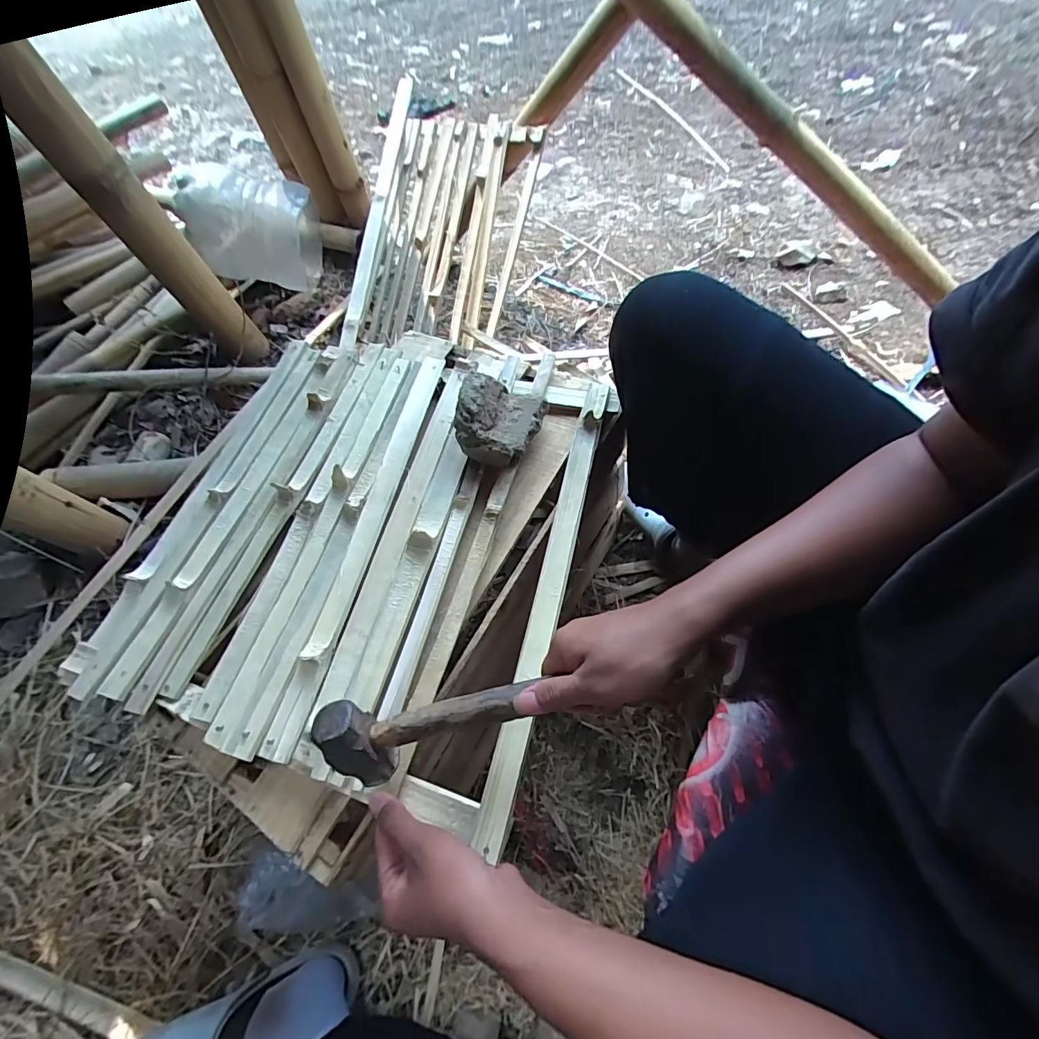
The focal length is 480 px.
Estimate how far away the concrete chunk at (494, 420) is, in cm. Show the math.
Edges: (458, 392), (540, 428)
Real size ≈ 10.2 cm
Size in the image = √((540 − 458)² + (428 − 392)²) = 90 px
Distance = focal length × real size ÷ size in the image = 480 × 10.2 ÷ 90 = 54.4 cm
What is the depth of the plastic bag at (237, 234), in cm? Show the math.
Edges: (173, 212), (318, 212)
Real size ≈ 36.5 cm
Size in the image = 318 − 173 = 145 px
Distance = focal length × real size ÷ size in the image = 480 × 36.5 ÷ 145 = 120.8 cm
